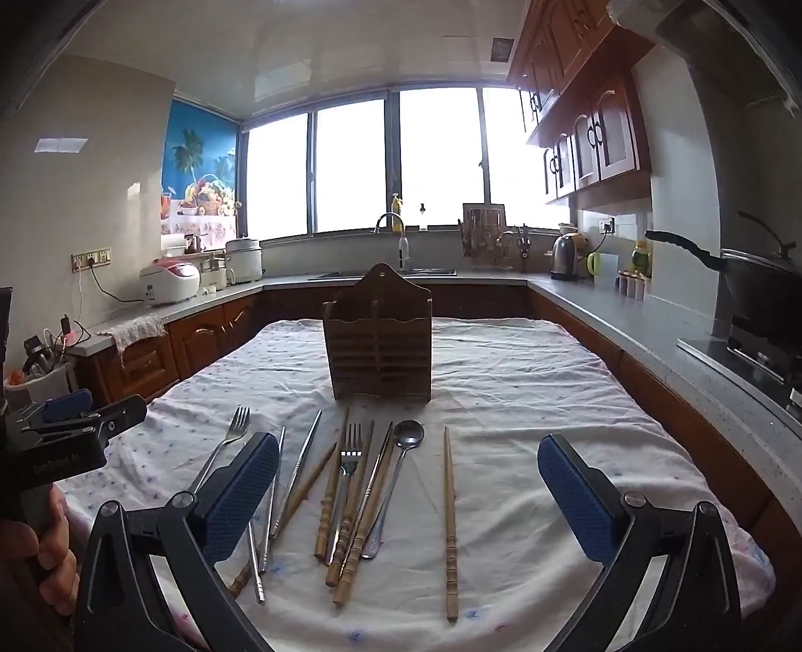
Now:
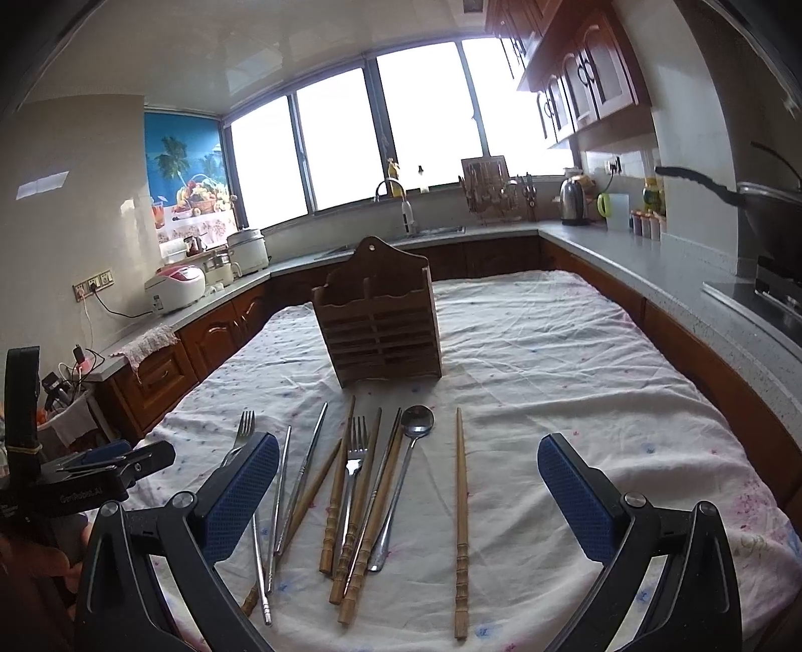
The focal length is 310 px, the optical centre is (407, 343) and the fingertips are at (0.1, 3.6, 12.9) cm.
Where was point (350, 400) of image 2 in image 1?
[344, 411]
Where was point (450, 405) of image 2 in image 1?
[439, 424]
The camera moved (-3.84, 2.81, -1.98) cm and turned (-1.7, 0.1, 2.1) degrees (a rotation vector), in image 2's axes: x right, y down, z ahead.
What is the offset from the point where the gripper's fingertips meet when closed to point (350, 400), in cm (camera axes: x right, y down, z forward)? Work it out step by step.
Same point in image 1: (344, 411)
Lens distortion: too large to triangulate
Depth ≈ 38.3 cm
Right of the camera ≈ -7.3 cm
Down from the camera ≈ 7.2 cm
Offset = (right, down, depth) - fingertips = (-7.3, 7.2, 38.3) - (0.1, 3.6, 12.9) = (-7.4, 3.6, 25.4) cm
Is that point where the fingertips would close? no
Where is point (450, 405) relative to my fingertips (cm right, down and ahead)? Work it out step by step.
Same point in image 1: (439, 424)
Lens distortion: small
Corrected for the turn = (439, 424) rotated by (1.7, -0.1, -2.1) degrees = (441, 413)
Shift in x = 441 - 450 = -9 px, too small to triangulate
Depth ≈ 34.0 cm
Right of the camera ≈ 4.9 cm
Down from the camera ≈ 6.9 cm
Offset = (right, down, depth) - fingertips = (4.9, 6.9, 34.0) - (0.1, 3.6, 12.9) = (4.8, 3.3, 21.1) cm
Is that point where the fingertips would close? no
